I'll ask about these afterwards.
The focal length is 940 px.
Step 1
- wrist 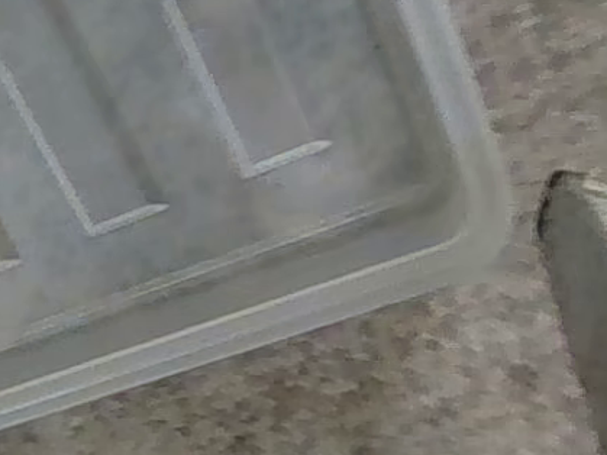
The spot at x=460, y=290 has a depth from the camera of 8.0 inches.
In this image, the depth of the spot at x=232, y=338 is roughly 8.2 inches.
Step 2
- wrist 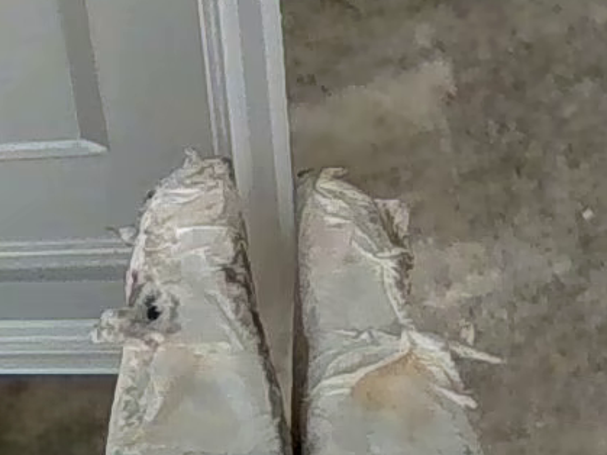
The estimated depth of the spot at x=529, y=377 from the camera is 22.9 inches.
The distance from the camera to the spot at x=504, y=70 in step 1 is 7.2 inches.
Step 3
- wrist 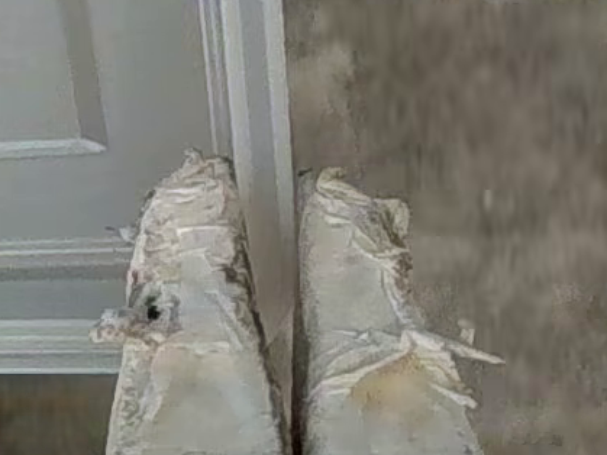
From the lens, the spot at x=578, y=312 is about 22.9 inches away.
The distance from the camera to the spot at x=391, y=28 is 22.1 inches.
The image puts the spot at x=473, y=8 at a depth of 22.2 inches.
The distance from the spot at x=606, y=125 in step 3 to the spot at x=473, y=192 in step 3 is 3.4 inches.
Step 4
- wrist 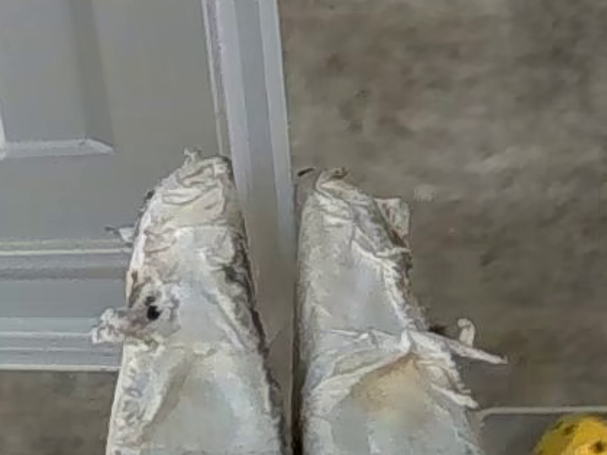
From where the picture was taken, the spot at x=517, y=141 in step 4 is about 25.1 inches away.
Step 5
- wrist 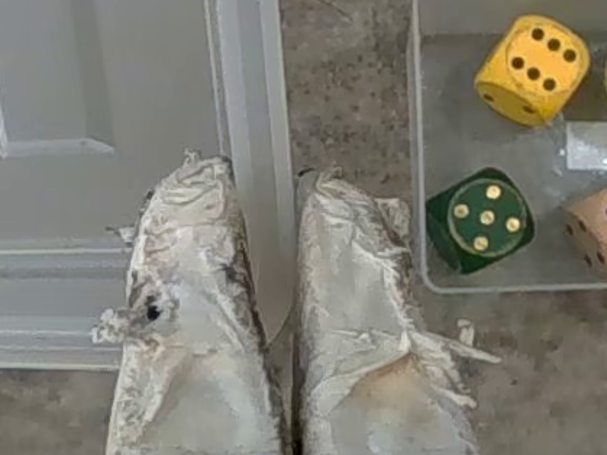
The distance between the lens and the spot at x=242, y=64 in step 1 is 7.1 inches.
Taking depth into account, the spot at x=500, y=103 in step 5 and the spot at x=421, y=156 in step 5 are 2.6 inches apart.
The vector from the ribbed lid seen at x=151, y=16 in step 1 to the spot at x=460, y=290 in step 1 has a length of 3.4 inches.
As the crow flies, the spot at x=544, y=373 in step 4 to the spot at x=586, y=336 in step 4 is 1.4 inches.
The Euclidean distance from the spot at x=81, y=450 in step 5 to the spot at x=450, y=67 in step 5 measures 13.8 inches.
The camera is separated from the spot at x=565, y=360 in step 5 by 24.7 inches.
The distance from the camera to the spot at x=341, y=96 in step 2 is 22.1 inches.
